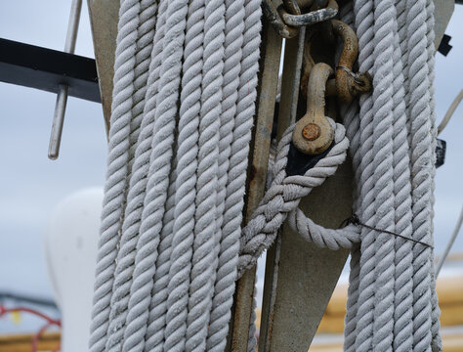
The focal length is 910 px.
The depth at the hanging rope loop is 112.0 centimeters.
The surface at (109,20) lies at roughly 120.1 centimeters from the camera.
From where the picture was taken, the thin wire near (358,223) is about 115.8 centimeters away.
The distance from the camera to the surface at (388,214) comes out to 113.1 centimeters.
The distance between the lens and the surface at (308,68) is 119.6 centimeters.
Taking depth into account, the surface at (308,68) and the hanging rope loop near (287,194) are 18.2 centimeters apart.
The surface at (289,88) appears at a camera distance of 120.0 centimeters.
